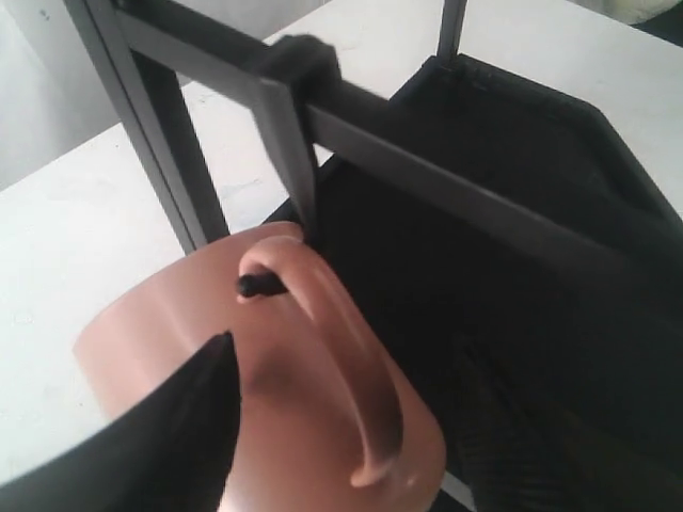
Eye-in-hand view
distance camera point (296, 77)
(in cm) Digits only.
9.4
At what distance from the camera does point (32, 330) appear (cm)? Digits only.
43.0
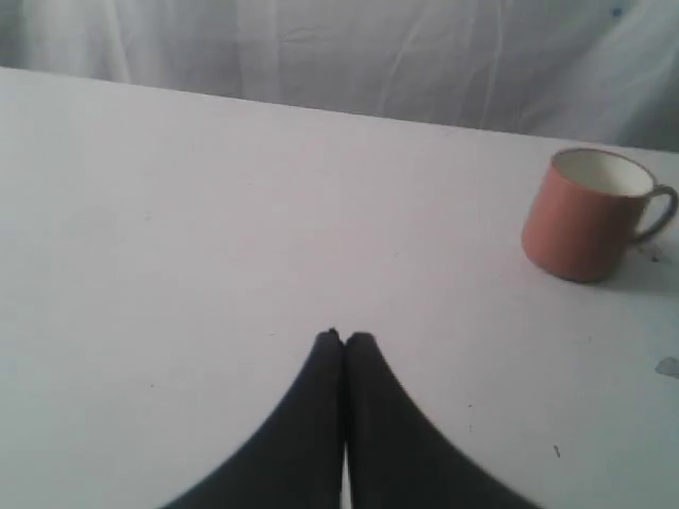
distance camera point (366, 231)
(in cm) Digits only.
49.3
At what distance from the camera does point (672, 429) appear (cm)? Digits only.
33.0
